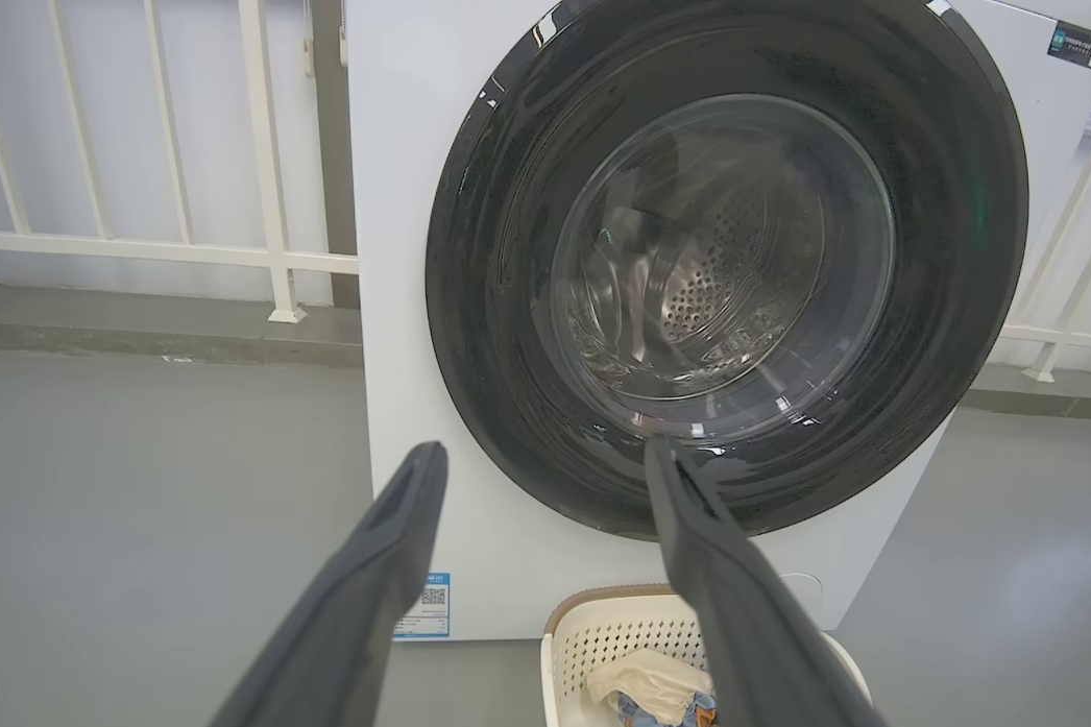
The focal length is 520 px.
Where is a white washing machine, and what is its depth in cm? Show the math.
Position in the image: (699, 194)
Endpoints: (363, 319), (1002, 319)
Span in pixels = 1002 - 363 = 639 px
Physical span ≈ 49.1 cm
Depth = focal length × physical span / span in pixels = 520 × 49.1 / 639 = 40.0 cm
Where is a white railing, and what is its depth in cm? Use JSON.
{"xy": [276, 259], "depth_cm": 102.6}
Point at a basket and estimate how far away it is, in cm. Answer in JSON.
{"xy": [610, 622], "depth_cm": 50.1}
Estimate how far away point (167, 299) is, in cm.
109.4
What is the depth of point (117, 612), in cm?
53.0
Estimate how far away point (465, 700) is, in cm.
51.3
